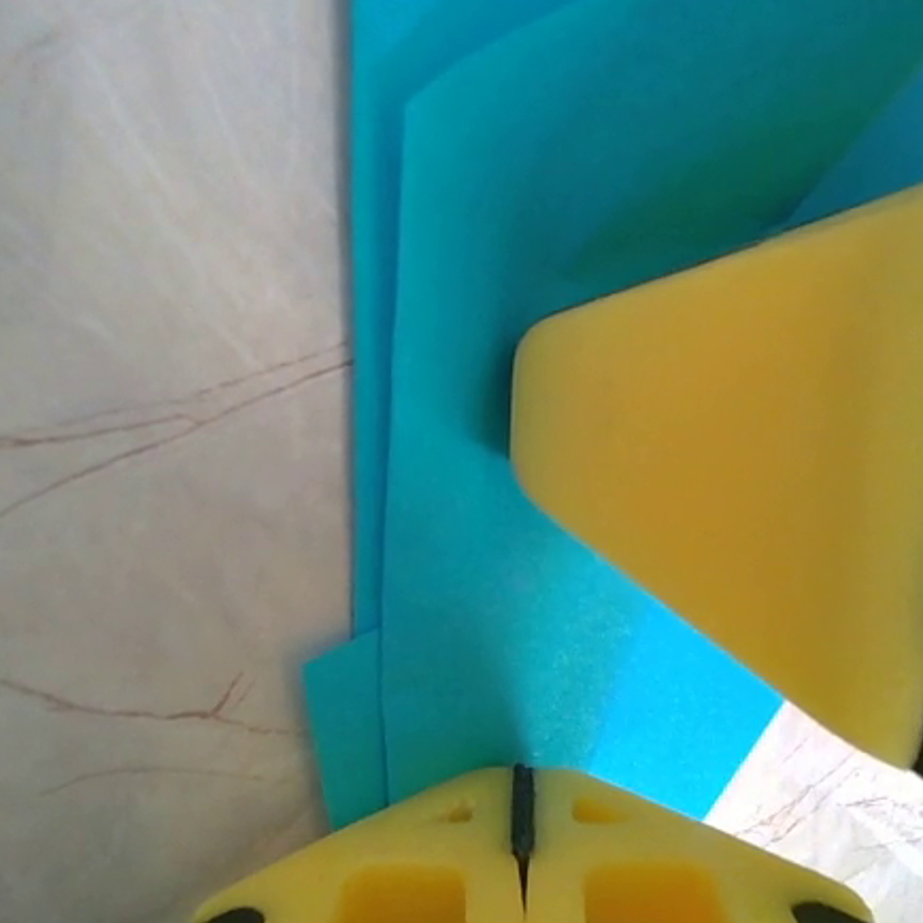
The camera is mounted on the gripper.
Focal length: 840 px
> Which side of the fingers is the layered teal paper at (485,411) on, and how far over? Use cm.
Left 0.3cm.
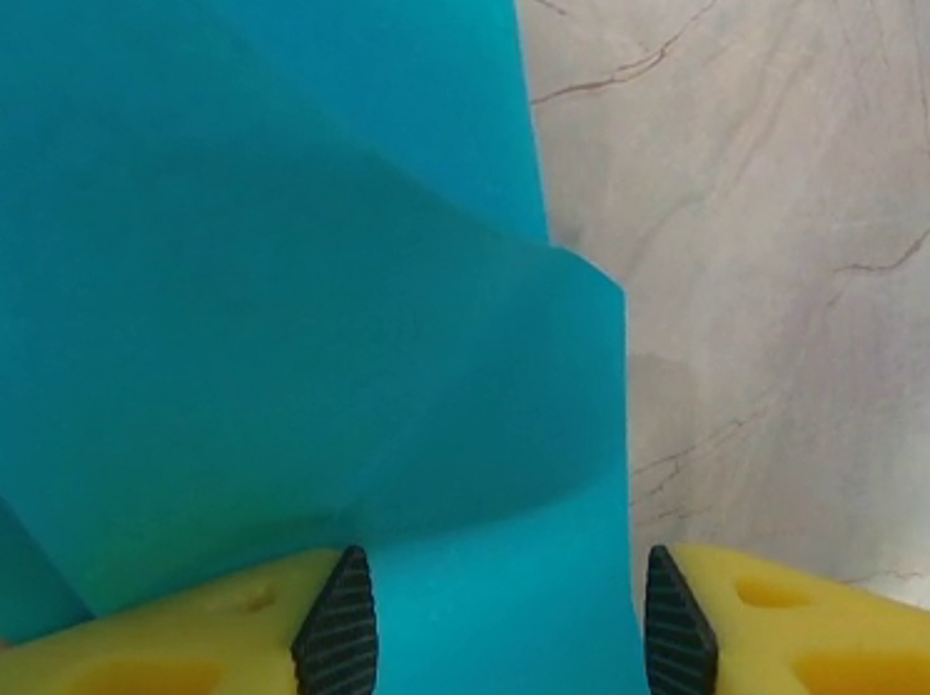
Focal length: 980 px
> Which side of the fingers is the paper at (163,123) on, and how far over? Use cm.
Left 2.5cm.
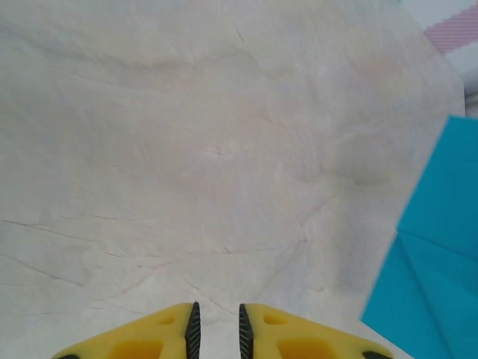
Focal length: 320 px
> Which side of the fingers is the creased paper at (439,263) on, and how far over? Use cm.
Right 17.6cm.
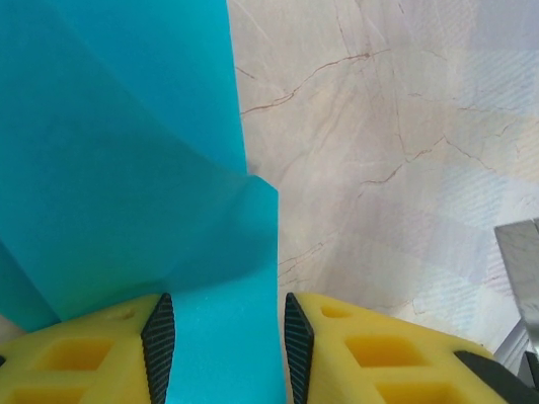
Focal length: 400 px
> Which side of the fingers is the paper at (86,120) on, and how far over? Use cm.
Left 2.5cm.
